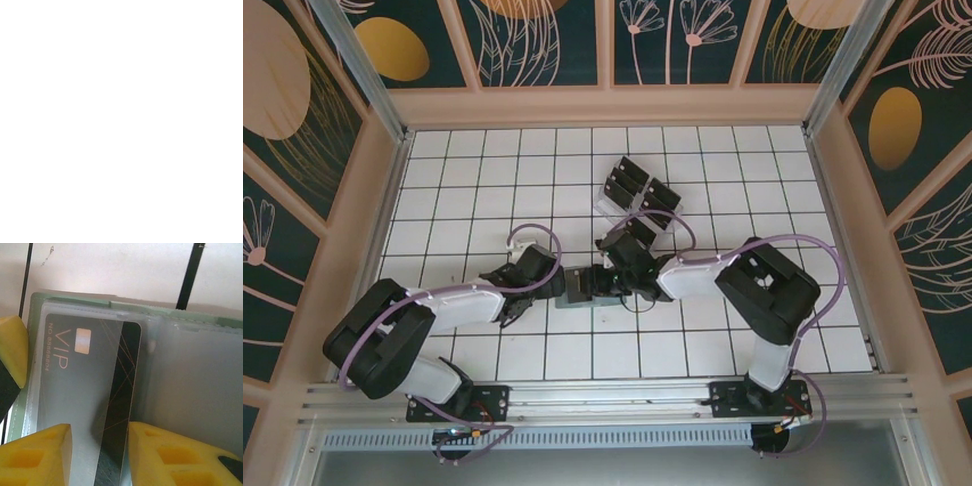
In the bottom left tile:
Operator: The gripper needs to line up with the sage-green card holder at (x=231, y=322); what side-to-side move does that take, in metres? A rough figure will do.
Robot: It's 0.04 m right.
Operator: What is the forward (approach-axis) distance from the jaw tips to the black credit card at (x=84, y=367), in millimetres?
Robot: It's 24 mm.
